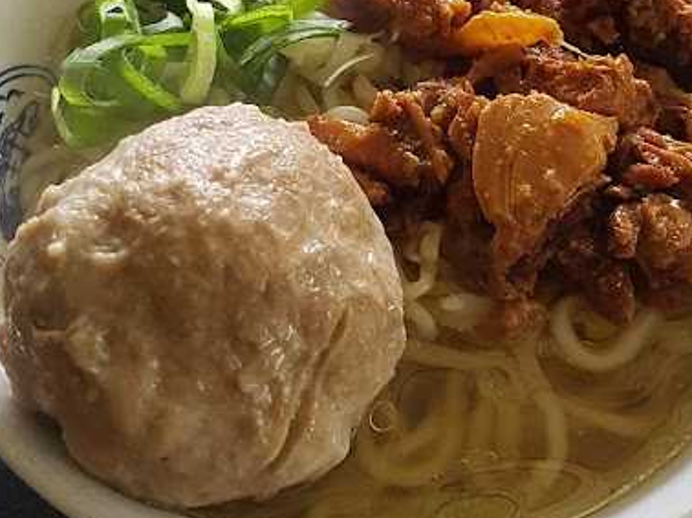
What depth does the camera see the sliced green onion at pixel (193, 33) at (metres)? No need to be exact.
0.45 m
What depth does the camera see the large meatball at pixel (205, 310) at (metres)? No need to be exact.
0.38 m
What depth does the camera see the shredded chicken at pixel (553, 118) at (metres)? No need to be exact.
0.43 m
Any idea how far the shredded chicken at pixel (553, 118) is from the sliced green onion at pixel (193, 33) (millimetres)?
82 mm
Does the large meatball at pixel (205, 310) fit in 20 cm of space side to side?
yep
